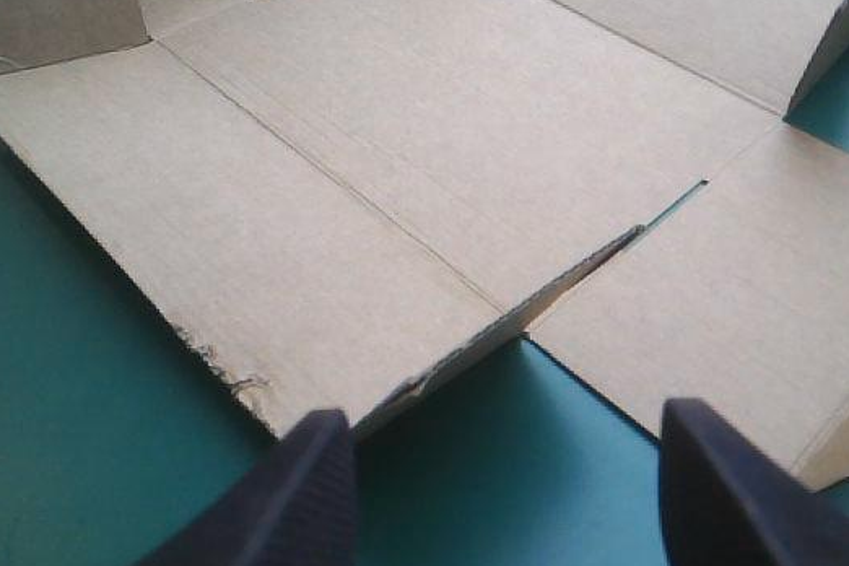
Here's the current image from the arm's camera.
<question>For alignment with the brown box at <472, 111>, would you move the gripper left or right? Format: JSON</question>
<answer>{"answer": "left"}</answer>
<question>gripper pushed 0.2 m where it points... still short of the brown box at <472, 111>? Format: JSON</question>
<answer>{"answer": true}</answer>
